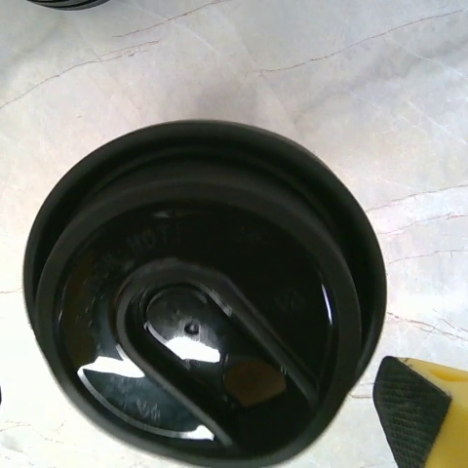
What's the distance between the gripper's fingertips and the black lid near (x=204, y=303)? 2.4 centimetres.
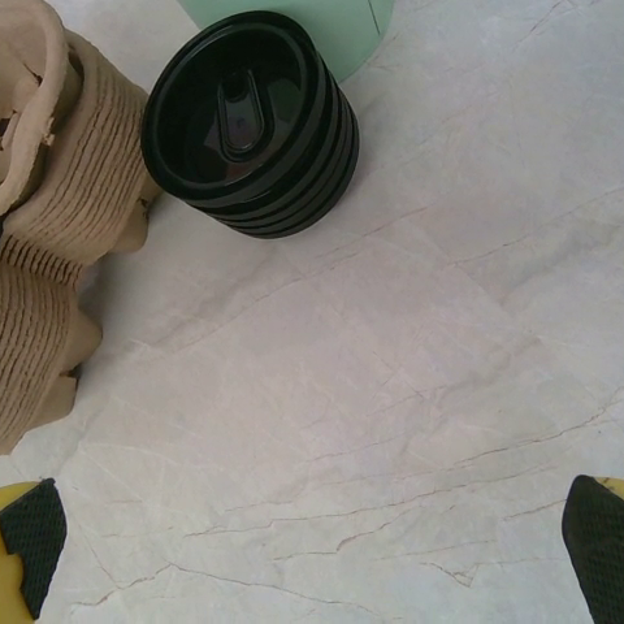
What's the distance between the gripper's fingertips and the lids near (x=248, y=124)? 18.8 centimetres.
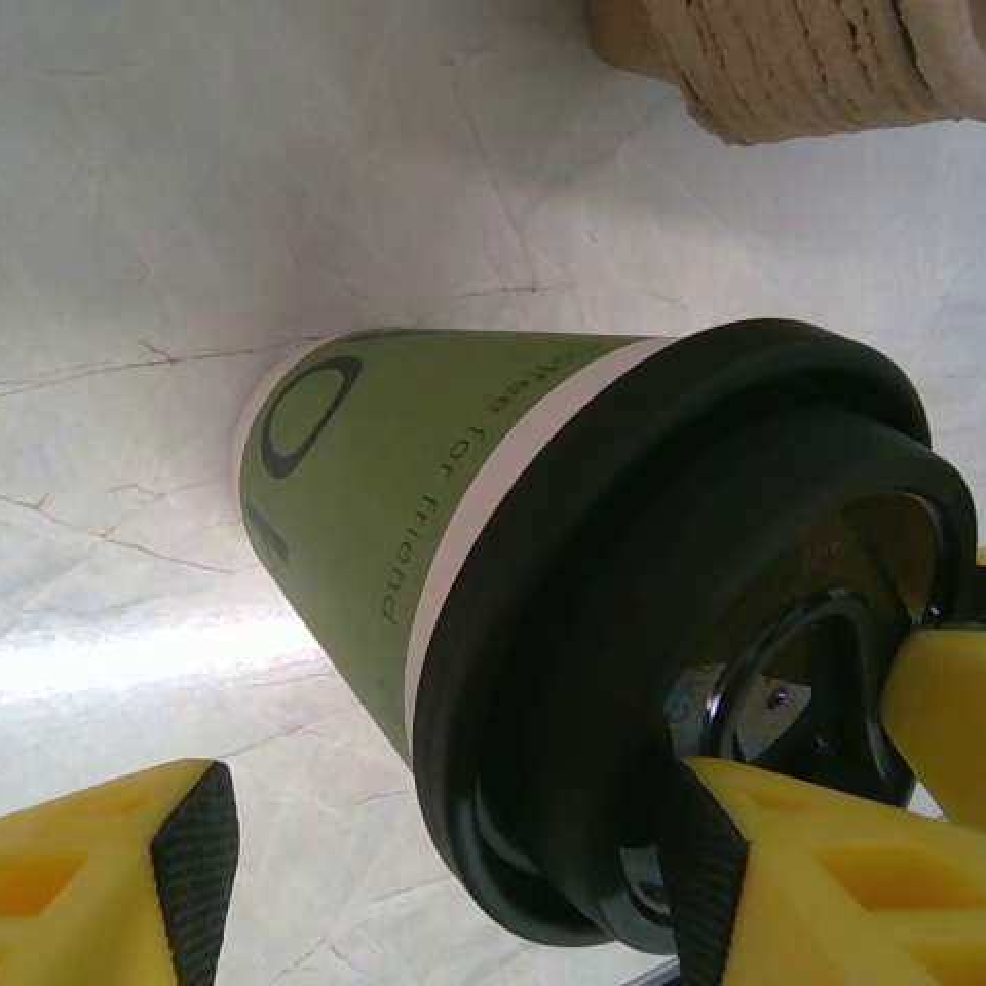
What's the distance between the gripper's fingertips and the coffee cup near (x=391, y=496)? 3.9 centimetres.
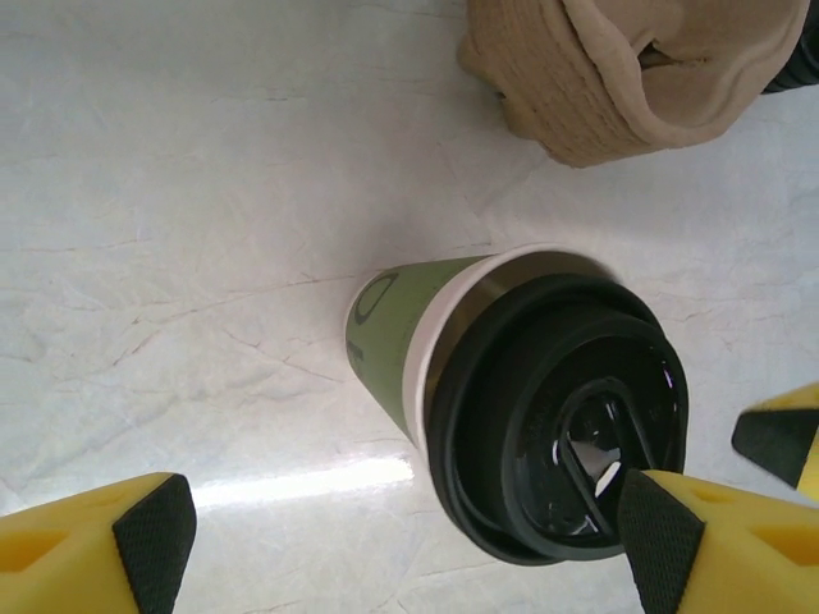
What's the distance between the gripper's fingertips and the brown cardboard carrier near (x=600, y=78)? 15.6 centimetres.
